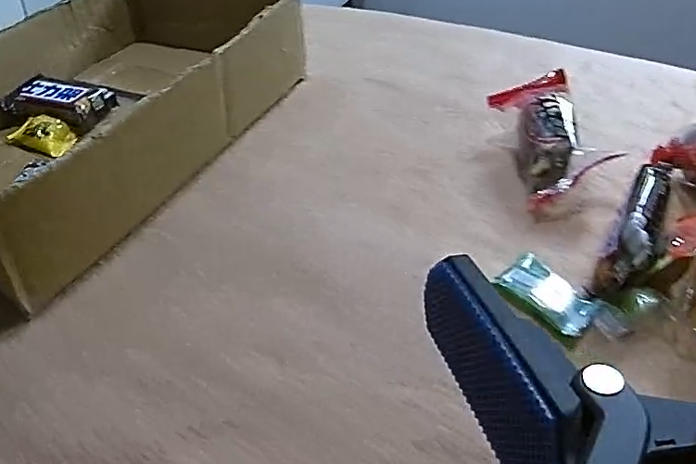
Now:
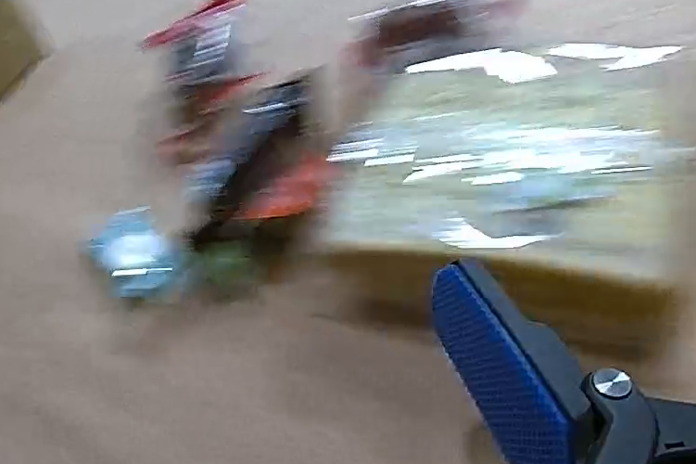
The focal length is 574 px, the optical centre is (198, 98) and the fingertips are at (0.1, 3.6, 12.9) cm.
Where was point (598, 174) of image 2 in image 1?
out of view
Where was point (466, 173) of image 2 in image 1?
out of view
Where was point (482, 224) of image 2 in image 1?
out of view
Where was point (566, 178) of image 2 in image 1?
out of view
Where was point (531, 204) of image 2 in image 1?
out of view
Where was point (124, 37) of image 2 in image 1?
[402, 86]
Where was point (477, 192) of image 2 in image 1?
out of view
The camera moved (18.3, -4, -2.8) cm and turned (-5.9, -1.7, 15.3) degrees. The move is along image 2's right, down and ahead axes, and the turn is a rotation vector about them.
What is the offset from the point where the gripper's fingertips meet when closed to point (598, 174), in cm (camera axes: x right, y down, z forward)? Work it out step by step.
In image 1: out of view, so can't triangulate
Depth by eye: about 12.4 cm
Right of the camera: about 10.6 cm
Down from the camera: about 2.0 cm
Offset = (right, down, depth) - fingertips = (10.6, 2.0, 12.4) - (0.1, 3.6, 12.9) = (10.5, -1.6, -0.5) cm
Would closing now pinch that exact spot? no
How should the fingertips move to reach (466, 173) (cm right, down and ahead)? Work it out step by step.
In image 1: out of view, so can't triangulate
Depth by eye: about 14.6 cm
Right of the camera: about 7.5 cm
Down from the camera: about 2.1 cm
Offset = (right, down, depth) - fingertips = (7.5, 2.1, 14.6) - (0.1, 3.6, 12.9) = (7.4, -1.5, 1.7) cm
Would closing now pinch that exact spot? no
